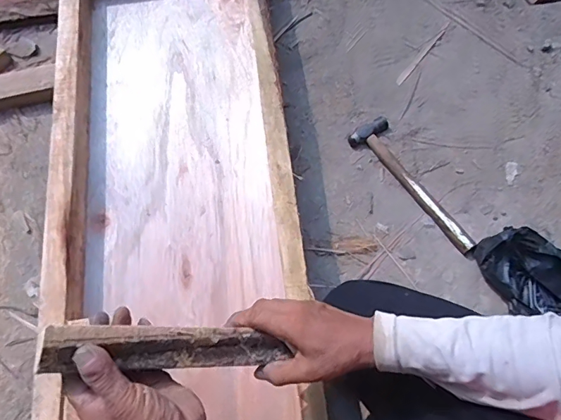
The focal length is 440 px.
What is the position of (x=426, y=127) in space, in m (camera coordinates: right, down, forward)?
(0.274, -0.156, 0.825)

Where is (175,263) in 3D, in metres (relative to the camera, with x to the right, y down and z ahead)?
(-0.174, 0.089, 0.723)

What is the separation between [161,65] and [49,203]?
33.3 centimetres

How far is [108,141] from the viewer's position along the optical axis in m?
0.80

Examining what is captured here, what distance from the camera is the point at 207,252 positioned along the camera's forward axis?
2.378ft

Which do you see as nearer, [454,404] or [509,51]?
[454,404]

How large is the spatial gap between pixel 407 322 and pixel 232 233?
1.168 feet

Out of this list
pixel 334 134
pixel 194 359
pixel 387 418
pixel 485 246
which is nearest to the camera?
pixel 194 359

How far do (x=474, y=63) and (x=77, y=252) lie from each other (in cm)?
81.5

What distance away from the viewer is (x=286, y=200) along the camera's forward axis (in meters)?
0.69

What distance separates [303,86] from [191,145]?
0.839 feet

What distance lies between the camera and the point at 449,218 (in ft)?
2.45

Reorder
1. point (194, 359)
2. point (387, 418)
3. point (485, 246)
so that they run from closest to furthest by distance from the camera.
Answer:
point (194, 359) → point (387, 418) → point (485, 246)

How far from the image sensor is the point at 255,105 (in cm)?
80.9

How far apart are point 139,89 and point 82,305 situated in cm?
40.6

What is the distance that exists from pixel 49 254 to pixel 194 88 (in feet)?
1.26

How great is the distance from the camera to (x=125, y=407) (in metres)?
0.36

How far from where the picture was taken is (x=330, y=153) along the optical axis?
0.81 metres

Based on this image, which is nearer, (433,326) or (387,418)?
(433,326)

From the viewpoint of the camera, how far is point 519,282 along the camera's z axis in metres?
0.72

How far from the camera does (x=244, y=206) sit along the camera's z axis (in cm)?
74.6

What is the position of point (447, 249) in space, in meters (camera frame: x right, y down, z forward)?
(0.286, 0.067, 0.749)

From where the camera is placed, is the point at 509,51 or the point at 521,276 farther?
the point at 509,51
